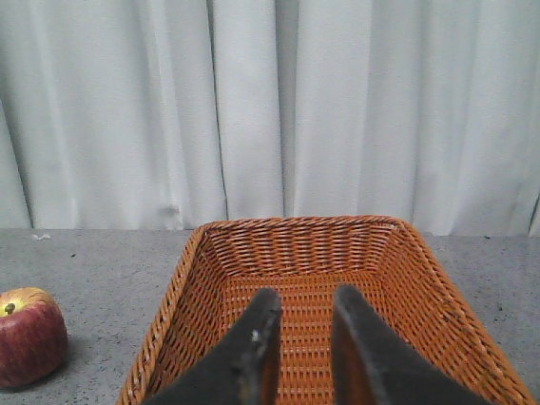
<question>Compute the depth of the brown basket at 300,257 in camera coordinates.
Options: 53 cm | 76 cm</question>
<answer>53 cm</answer>
<question>Straight-line distance, gripper fingertips to the red apple?
Options: 7 cm | 69 cm | 33 cm | 15 cm</question>
<answer>33 cm</answer>
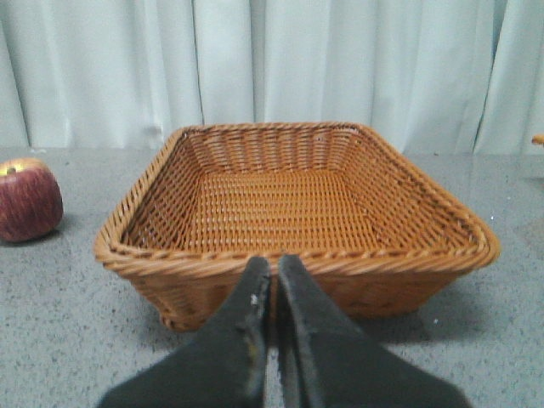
<question>Compute the depth of the brown basket at 324,193 in camera coordinates.
Options: 46 cm | 29 cm | 12 cm | 19 cm</question>
<answer>46 cm</answer>
<question>Straight-line distance, gripper fingertips to the red apple?
Options: 51 cm | 20 cm | 82 cm | 32 cm</question>
<answer>32 cm</answer>
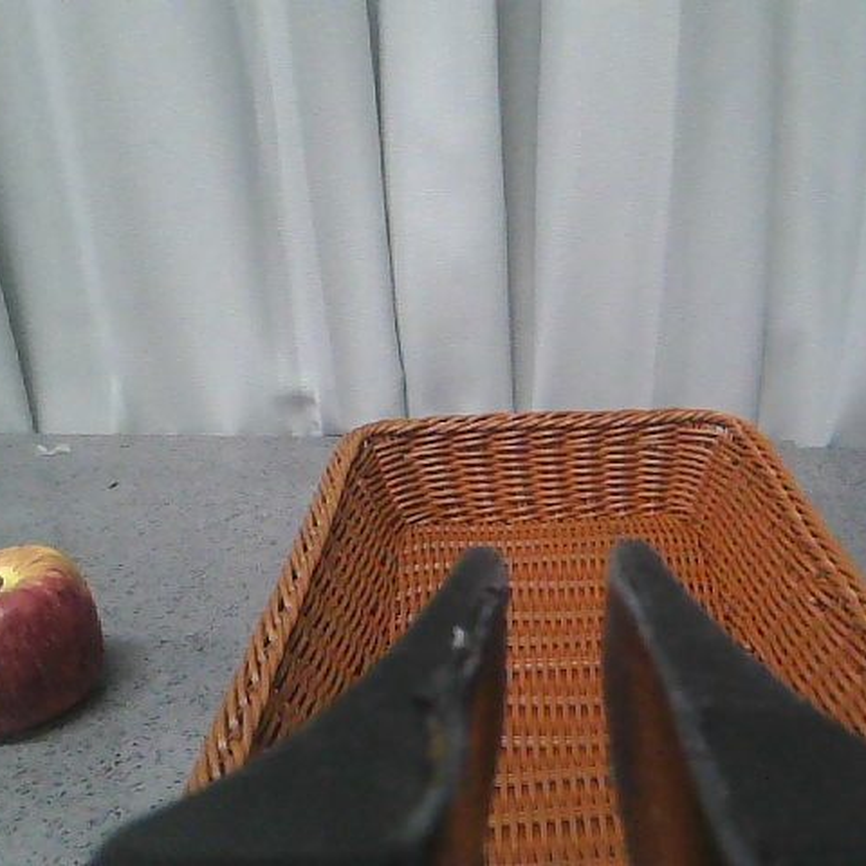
<question>Compute the depth of the brown basket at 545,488 in camera coordinates.
Options: 75 cm | 53 cm</question>
<answer>53 cm</answer>
<question>Straight-line distance, gripper fingertips to the red apple?
Options: 18 cm | 33 cm</question>
<answer>33 cm</answer>
